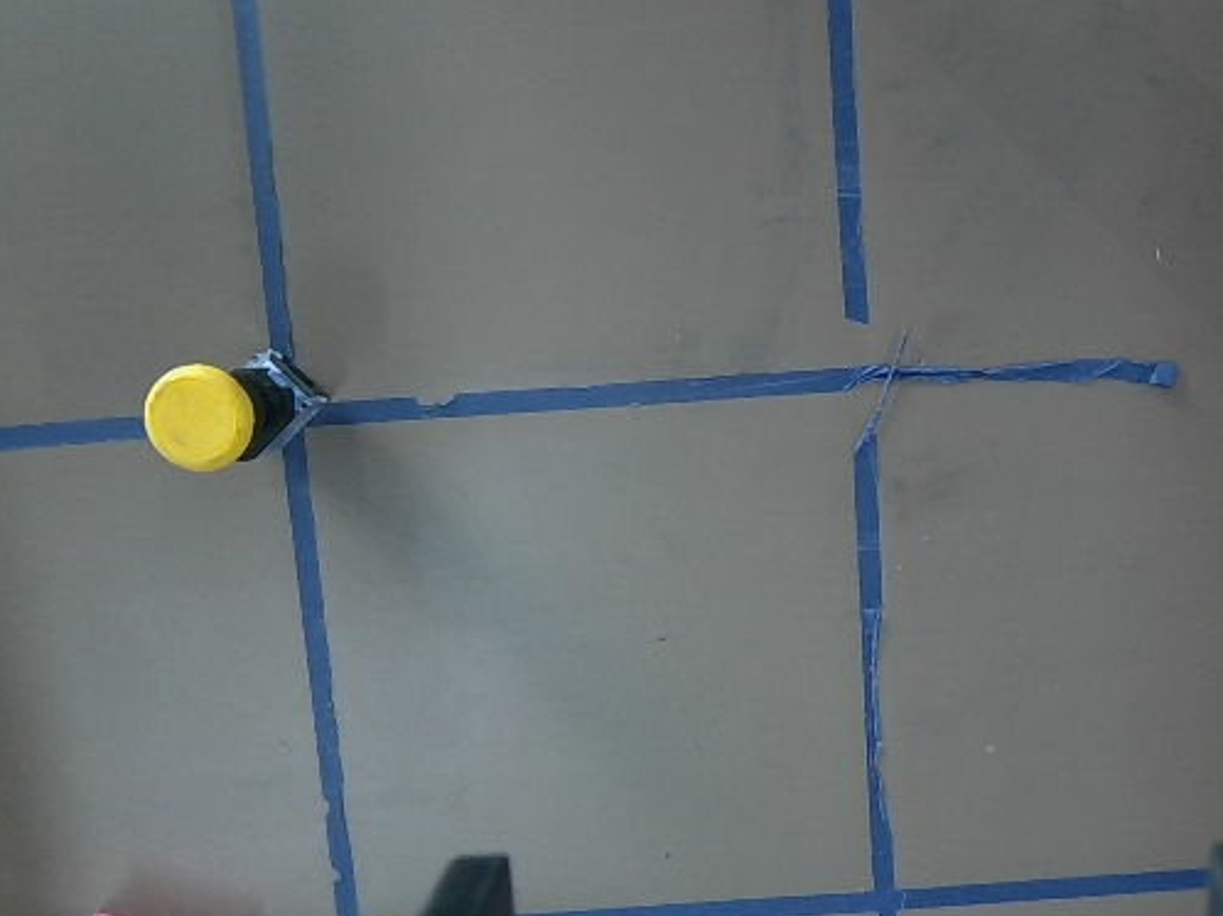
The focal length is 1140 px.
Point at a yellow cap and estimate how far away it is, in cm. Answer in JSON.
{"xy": [200, 413], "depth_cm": 40.5}
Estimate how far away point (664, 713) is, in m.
0.500
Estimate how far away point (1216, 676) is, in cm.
50.0
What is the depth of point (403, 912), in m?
0.511
